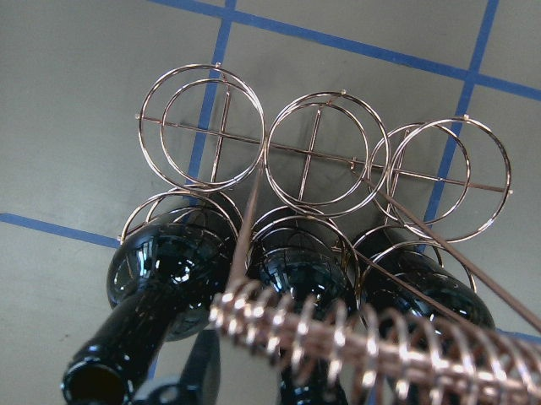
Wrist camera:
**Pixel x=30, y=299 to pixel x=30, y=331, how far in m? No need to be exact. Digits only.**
0.04

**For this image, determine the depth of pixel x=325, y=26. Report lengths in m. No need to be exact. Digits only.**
0.36

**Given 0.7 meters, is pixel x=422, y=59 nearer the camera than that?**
Yes

